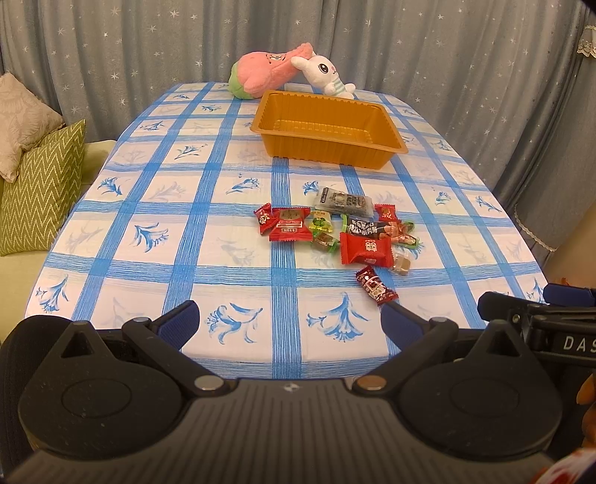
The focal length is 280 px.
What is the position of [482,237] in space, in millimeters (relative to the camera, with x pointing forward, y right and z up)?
(387, 322, -3)

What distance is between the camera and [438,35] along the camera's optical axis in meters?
0.707

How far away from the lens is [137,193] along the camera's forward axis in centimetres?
38.8

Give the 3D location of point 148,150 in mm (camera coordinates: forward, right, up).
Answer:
(479, -279, 168)

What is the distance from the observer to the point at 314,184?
0.440 metres

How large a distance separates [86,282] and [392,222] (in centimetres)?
40.1

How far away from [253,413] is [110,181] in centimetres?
48.5

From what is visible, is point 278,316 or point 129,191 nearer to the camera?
point 278,316

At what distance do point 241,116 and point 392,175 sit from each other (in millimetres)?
365

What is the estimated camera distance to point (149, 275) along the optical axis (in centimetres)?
29.3

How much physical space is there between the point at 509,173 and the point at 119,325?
5.424 feet

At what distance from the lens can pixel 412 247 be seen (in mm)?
361

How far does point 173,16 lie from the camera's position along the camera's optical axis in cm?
64.1

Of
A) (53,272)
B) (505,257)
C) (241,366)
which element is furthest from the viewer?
(505,257)

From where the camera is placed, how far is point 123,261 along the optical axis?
0.985 feet

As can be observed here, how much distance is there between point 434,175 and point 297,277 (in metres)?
0.382

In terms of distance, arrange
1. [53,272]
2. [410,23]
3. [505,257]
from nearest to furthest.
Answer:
1. [53,272]
2. [505,257]
3. [410,23]

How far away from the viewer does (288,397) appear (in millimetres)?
55

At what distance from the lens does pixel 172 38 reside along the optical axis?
701 mm

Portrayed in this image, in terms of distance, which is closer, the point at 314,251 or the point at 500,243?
the point at 314,251

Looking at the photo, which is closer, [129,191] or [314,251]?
[314,251]

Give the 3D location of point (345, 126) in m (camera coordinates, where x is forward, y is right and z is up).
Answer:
(0.590, 0.125, 0.248)

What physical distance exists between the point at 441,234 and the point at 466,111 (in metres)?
0.995
